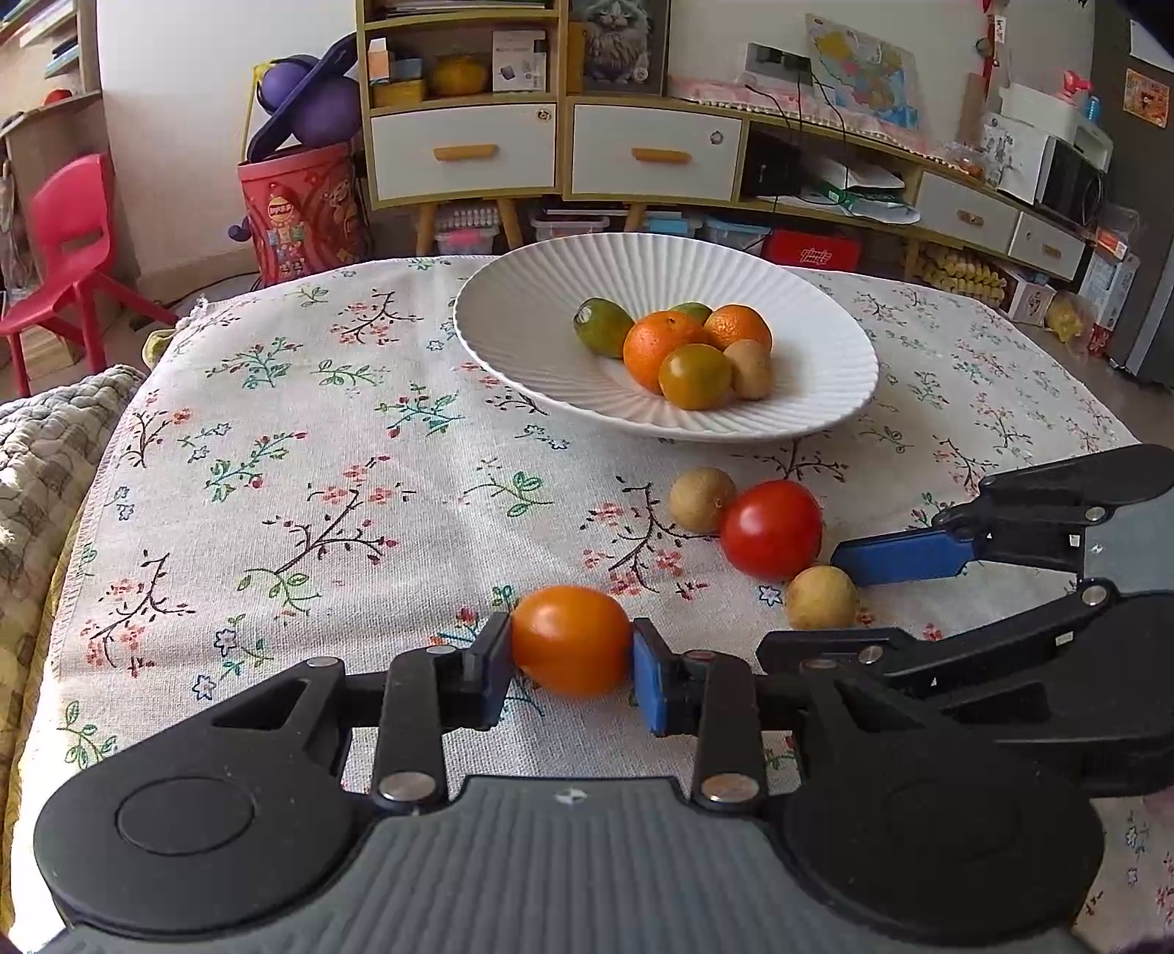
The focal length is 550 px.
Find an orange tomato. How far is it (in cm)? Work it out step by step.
Location: (571, 638)
Endpoints: (572, 585), (572, 698)
Size in pixels = 698 − 585 = 113 px
Physical size ≈ 3.1 cm
Distance = focal length × physical size / size in pixels = 550 × 3.1 / 113 = 15.1 cm
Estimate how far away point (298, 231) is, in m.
0.914
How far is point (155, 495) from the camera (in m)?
0.192
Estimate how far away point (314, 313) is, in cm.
29.5
